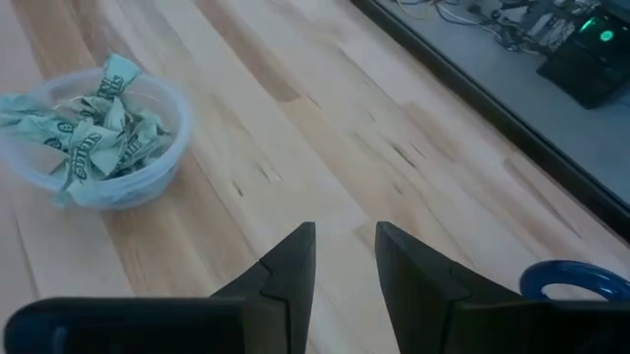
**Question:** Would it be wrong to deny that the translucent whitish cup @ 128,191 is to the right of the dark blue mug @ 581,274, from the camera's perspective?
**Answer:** no

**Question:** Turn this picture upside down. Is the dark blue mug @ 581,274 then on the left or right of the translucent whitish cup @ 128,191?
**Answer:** left

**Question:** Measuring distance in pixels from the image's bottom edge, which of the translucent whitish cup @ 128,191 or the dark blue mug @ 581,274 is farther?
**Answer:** the translucent whitish cup

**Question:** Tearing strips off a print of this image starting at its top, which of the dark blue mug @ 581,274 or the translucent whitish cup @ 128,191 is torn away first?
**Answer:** the translucent whitish cup

